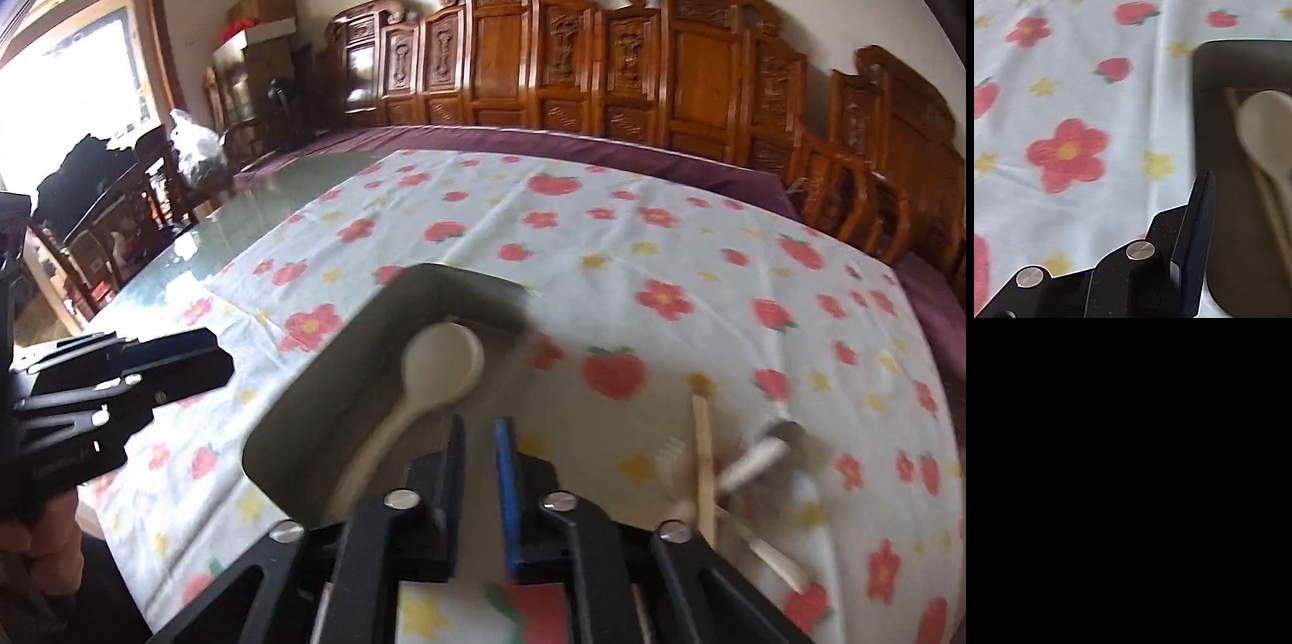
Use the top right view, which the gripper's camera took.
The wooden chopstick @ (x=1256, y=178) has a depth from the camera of 25.9 centimetres.
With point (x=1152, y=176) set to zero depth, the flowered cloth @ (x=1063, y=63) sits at 8.5 centimetres.
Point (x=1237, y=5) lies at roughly 39.3 centimetres from the camera.
